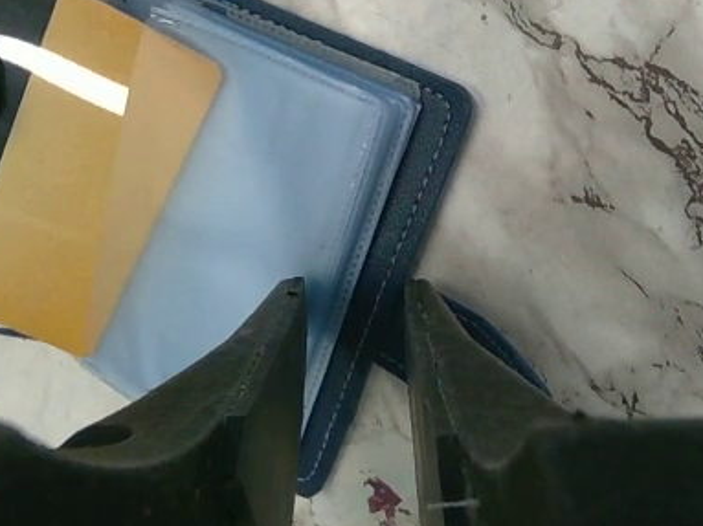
<question>In a Cartesian frame with y pointing up over the image, would subtracting the y of the red stain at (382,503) from the y of the gold card at (21,224) give a negative or positive number?</question>
<answer>positive</answer>
<question>To pass between the gold card at (21,224) and the red stain without going around either, which side of the red stain should the fingers skim past, left or right?</question>
<answer>left</answer>
<question>Would the centre of the photo get closer to the gold card at (21,224) if the gold card at (21,224) were nudged slightly leftward?</question>
<answer>no</answer>
